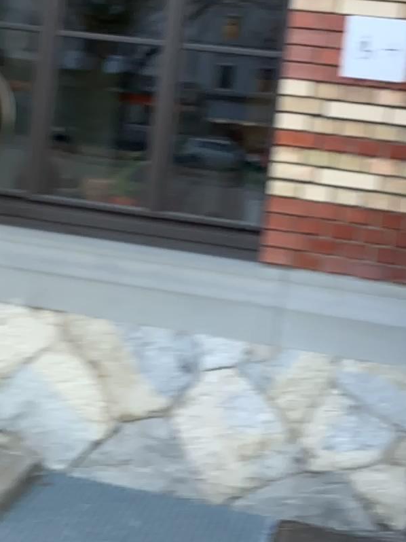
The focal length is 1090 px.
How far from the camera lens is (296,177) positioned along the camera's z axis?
4.50m

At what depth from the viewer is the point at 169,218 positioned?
4911 millimetres

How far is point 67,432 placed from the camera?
15.5 ft

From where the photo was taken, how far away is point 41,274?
4.67 metres

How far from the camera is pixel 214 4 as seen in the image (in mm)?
4776

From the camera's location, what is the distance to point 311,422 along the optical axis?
4519 millimetres

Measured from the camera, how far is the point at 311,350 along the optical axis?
4.48m

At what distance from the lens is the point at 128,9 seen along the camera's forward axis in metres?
4.81

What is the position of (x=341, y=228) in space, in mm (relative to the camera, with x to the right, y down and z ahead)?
(574, -176, 4507)

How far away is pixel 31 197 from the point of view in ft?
16.2
